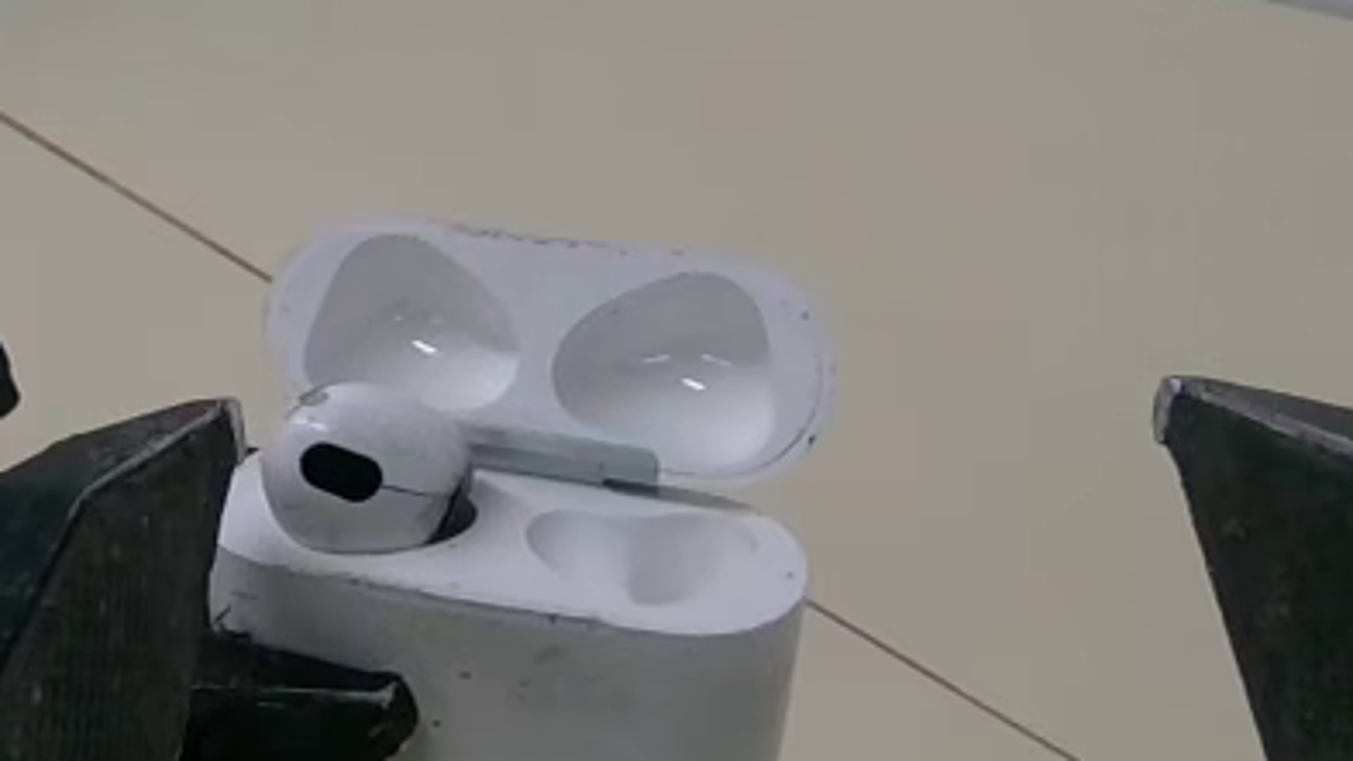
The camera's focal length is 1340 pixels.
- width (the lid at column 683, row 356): 18 millimetres
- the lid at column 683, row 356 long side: 54 millimetres
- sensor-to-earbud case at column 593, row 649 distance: 112 millimetres
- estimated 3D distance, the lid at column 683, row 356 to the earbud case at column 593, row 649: 31 millimetres
